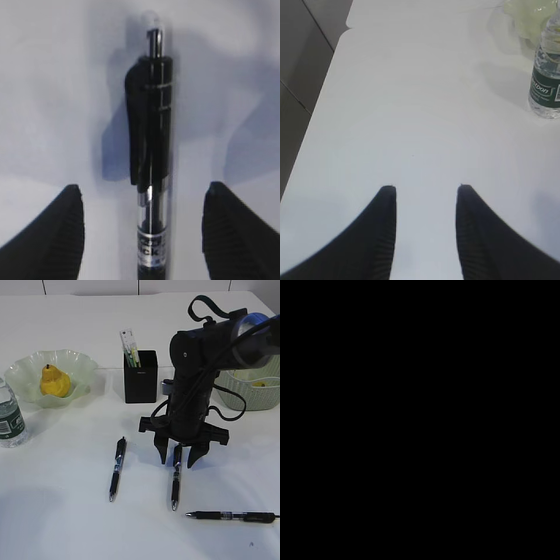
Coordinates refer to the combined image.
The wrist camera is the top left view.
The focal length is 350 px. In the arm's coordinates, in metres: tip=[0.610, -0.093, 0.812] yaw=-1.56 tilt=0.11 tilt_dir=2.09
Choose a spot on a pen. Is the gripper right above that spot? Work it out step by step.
Pen: pixel (152, 176)
Spot straight below the gripper: (141, 186)
Gap right in the image ≈ 0.004 m
Gap up in the image ≈ 0.004 m
Image right, in the arm's axes = (cos(yaw), sin(yaw)) = (cos(-1.56), sin(-1.56)) = (0.011, -1.000)
Image up, in the arm's axes = (-sin(yaw), cos(yaw)) = (1.000, 0.011)
Move = gap right * image right + gap up * image up = 0.004 * (0.011, -1.000) + 0.004 * (1.000, 0.011) = (0.004, -0.004) m
New position = tip + move = (0.610, -0.093) + (0.004, -0.004) = (0.614, -0.097) m
Distance to move = sqrt(0.004^2 + (-0.004)^2) = 0.006 m
Lined up (within 0.02 m)? 0.006 < 0.02, so yes
